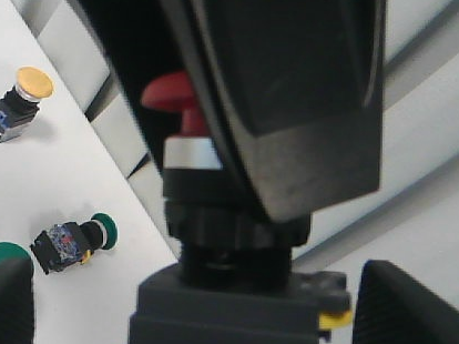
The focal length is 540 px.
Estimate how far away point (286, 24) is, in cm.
7.8
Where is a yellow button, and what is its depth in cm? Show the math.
Pixel: (33, 80)
Endpoints: (17, 72), (51, 92)
Span in pixels = sqrt((51 - 17)^2 + (92 - 72)^2) = 39 px
Real span ≈ 3.7 cm
Depth = focal length * real span / span in pixels = 540 * 3.7 / 39 = 51.2 cm
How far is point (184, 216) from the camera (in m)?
0.10
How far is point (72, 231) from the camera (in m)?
0.52
